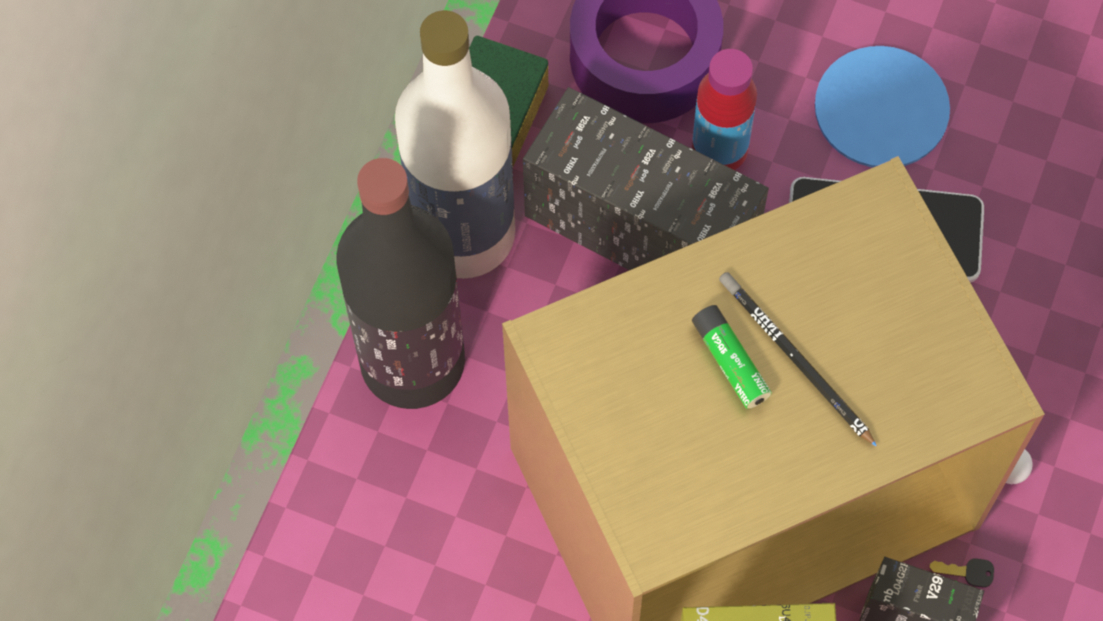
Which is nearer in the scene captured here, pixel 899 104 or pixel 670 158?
pixel 670 158

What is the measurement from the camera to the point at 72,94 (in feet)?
5.227

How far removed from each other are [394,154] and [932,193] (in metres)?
0.876

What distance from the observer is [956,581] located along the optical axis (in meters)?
1.528

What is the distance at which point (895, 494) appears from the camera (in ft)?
5.361

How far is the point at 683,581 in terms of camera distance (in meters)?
1.611

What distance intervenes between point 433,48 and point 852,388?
33.0 cm

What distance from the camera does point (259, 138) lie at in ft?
6.715

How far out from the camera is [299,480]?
1.646m

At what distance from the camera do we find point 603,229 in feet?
5.462

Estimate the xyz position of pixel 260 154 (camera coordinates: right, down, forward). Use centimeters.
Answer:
(-25.8, -13.8, 206.6)

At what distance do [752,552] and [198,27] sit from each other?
0.588m

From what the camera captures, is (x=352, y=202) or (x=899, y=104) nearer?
(x=899, y=104)

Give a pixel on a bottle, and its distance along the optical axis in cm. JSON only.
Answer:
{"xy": [401, 292], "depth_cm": 148.3}

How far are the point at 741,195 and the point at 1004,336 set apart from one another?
8.97 inches

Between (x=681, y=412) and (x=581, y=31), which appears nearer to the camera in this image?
(x=681, y=412)

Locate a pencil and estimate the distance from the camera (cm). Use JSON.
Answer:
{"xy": [796, 357], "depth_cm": 141.7}

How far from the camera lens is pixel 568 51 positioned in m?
1.774

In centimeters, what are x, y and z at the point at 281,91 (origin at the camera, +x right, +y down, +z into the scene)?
(-23.8, -19.3, 206.1)
